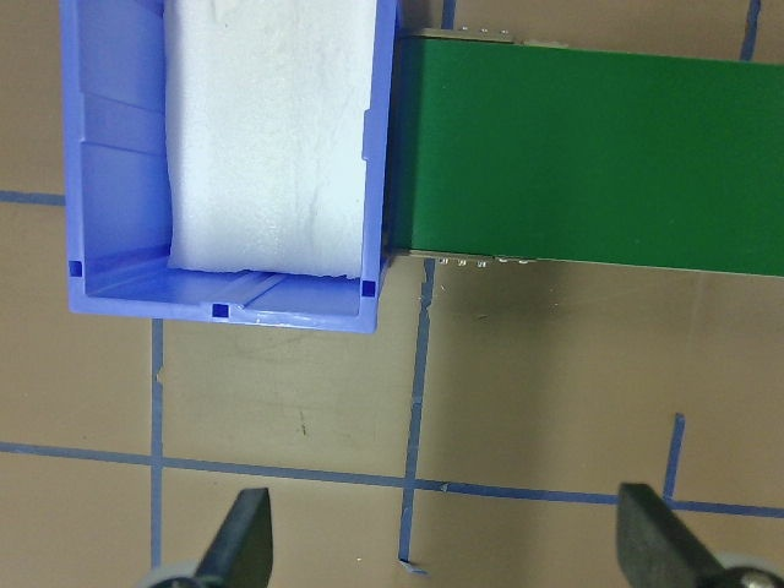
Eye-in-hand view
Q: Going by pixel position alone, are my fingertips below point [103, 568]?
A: no
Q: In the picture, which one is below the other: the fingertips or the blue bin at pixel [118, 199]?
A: the fingertips
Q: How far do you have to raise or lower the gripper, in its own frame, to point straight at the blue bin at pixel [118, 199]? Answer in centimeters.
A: up: 9.8 cm
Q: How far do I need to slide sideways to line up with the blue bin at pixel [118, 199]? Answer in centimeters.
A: left: 20.8 cm
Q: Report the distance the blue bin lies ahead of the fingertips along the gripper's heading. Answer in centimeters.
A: 24.8 cm
